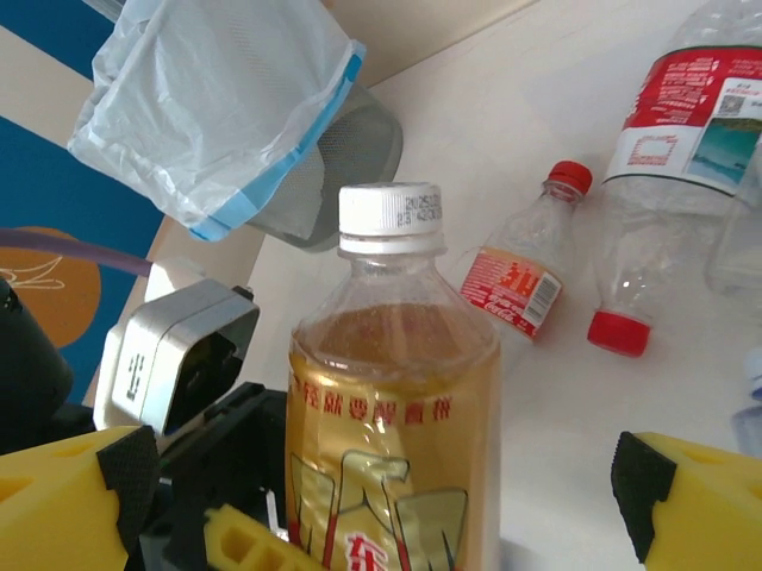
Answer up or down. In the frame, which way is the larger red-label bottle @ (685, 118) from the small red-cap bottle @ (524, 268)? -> up
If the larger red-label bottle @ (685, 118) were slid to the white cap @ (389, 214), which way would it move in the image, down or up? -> down
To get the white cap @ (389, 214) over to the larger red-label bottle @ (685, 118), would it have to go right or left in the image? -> right
